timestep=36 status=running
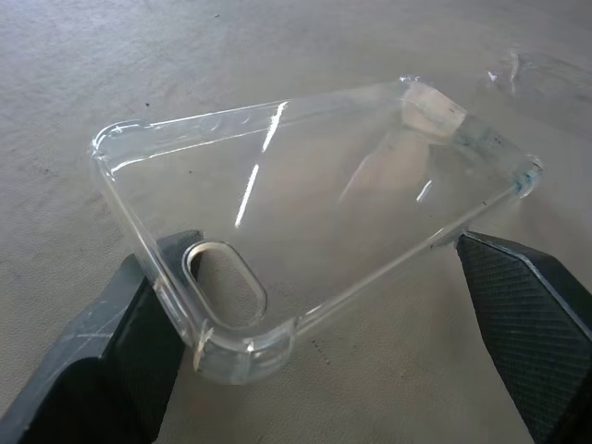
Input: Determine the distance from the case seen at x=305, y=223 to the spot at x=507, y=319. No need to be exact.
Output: Approximately 6 centimeters.
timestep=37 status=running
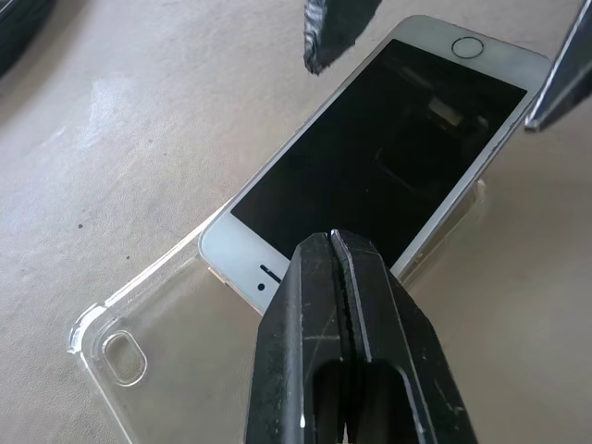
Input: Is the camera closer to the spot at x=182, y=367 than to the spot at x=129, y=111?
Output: Yes.
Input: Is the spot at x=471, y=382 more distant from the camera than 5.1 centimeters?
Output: Yes.
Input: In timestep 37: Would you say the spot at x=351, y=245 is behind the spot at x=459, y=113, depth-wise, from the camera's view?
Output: No.
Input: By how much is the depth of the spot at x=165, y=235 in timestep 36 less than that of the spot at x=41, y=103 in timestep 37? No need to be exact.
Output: 7 centimeters.
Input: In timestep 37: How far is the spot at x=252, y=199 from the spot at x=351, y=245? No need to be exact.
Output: Approximately 5 centimeters.
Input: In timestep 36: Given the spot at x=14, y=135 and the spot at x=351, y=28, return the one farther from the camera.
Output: The spot at x=351, y=28.
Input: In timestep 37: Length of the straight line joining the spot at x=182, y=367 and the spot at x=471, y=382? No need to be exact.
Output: Approximately 7 centimeters.
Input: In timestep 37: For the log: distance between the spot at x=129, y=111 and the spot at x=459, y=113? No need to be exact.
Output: Approximately 13 centimeters.
